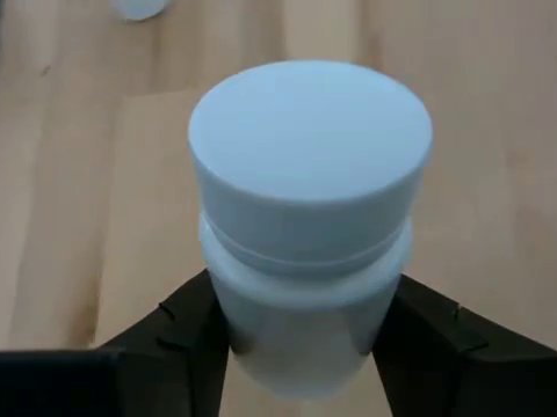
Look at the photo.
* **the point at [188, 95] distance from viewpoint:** 20 cm
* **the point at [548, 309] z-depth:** 15 cm
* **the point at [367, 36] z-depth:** 19 cm
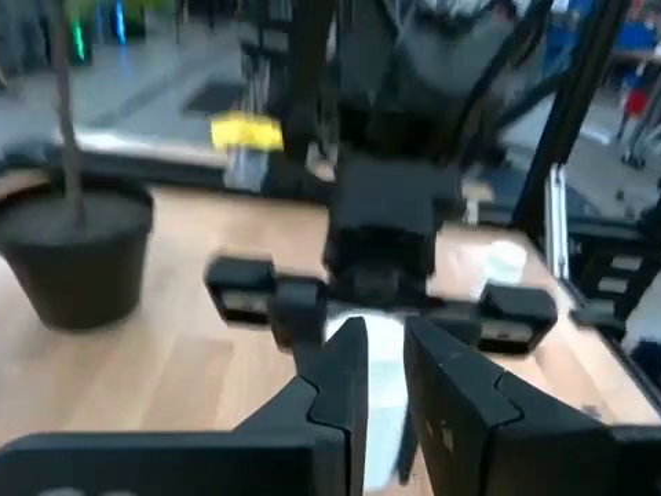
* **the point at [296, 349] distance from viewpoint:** 23 cm
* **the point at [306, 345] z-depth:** 23 cm
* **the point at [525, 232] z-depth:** 65 cm
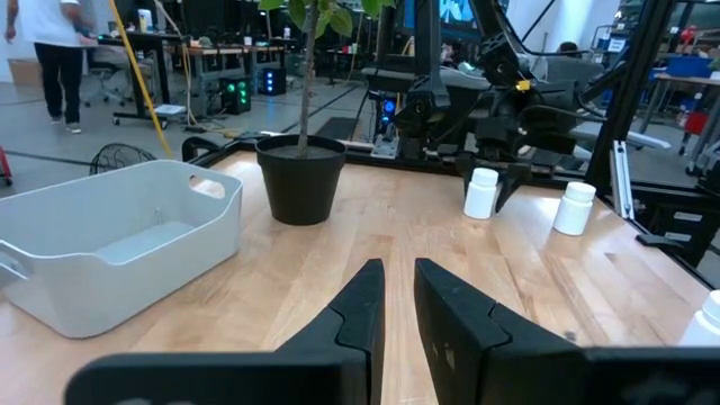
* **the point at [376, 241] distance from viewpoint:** 46 cm
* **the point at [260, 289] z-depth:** 36 cm
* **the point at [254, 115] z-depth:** 483 cm
